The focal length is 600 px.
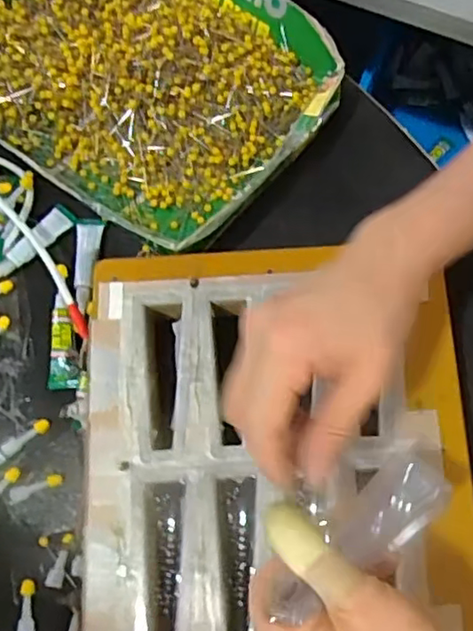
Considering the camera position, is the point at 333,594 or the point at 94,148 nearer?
the point at 333,594

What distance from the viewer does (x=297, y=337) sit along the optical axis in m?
0.254

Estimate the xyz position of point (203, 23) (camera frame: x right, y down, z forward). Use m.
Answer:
(-0.020, -0.214, 0.472)

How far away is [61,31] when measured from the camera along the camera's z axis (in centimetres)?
47.7

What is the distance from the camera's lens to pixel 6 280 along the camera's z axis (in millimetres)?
439

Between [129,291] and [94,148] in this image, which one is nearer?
[129,291]

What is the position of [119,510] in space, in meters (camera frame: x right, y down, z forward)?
(-0.065, 0.114, 0.351)

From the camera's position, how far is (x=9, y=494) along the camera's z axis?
1.282 ft

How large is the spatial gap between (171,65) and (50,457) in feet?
0.947

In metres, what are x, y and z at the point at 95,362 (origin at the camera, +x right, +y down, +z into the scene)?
(-0.083, 0.031, 0.383)

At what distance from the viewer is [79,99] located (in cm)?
46.4

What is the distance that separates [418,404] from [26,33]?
38.6cm

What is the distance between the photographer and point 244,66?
46.4 cm

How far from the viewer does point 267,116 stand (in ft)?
1.513

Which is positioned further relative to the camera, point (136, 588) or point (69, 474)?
point (69, 474)

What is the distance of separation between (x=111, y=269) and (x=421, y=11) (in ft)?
1.112

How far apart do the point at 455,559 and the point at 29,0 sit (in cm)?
49.5

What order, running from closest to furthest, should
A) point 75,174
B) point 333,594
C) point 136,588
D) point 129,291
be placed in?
point 333,594
point 136,588
point 129,291
point 75,174

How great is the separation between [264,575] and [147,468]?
11.2 cm

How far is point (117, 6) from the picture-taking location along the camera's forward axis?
0.480 meters

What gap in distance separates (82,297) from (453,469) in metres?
0.267

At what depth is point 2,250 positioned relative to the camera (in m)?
0.439

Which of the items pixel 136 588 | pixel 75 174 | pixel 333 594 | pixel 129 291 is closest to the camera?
pixel 333 594
